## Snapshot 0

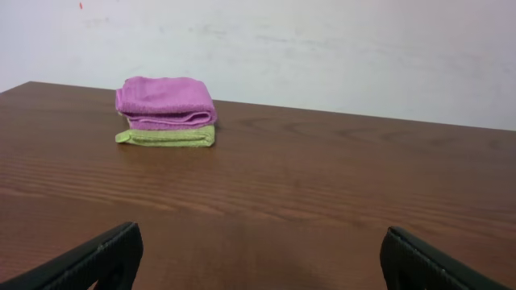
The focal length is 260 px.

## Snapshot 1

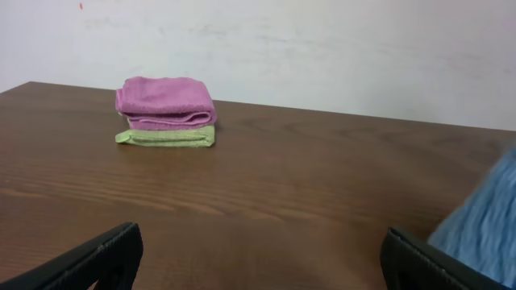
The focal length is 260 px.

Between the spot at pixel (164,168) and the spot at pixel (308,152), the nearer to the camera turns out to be the spot at pixel (164,168).
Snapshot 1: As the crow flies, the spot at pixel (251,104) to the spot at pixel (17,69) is 545 mm.
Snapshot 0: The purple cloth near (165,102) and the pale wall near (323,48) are 357 mm apart.
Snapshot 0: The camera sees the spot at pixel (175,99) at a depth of 443 mm.
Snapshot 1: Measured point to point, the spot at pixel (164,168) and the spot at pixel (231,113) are 220 mm apart.
